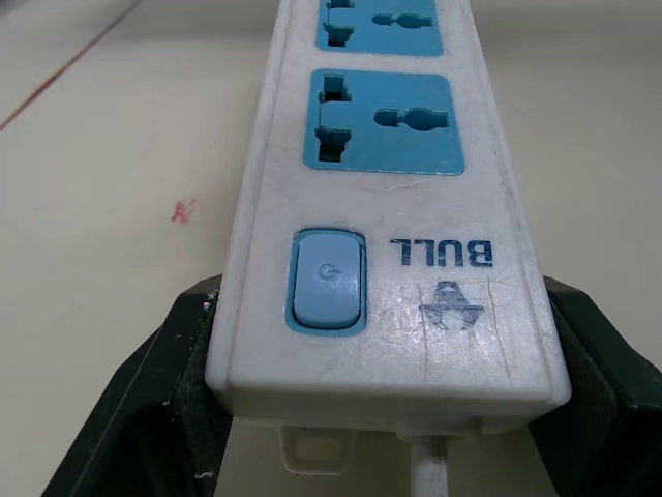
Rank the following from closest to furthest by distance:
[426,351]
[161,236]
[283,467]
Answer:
[426,351] < [283,467] < [161,236]

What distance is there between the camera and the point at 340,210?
0.074m

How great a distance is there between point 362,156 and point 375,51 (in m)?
0.035

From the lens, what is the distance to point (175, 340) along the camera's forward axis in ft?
0.207

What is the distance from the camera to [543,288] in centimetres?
6.7

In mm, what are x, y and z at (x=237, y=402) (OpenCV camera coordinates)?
(-15, 24, 64)

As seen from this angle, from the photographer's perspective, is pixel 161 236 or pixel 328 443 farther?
pixel 161 236

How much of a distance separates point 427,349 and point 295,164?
0.042 meters

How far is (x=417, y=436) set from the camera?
72 mm

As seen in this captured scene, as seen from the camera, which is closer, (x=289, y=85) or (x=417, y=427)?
(x=417, y=427)

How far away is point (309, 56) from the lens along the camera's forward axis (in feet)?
0.312

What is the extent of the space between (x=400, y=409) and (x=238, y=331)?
1.10 inches

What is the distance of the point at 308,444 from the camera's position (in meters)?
0.079

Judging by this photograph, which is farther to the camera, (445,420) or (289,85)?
(289,85)

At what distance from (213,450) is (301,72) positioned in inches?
3.11

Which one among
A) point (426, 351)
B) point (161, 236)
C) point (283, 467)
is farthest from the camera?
point (161, 236)

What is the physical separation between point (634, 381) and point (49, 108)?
7.83 inches

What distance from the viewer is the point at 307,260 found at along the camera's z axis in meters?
0.068

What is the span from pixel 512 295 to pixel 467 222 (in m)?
0.015

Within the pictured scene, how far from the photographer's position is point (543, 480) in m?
0.075

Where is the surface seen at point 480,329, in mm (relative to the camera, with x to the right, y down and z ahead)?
(23, 12, 63)

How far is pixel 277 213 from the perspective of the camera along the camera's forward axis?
7.3 cm

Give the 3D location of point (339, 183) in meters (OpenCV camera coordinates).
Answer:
(0.002, -0.012, 0.076)
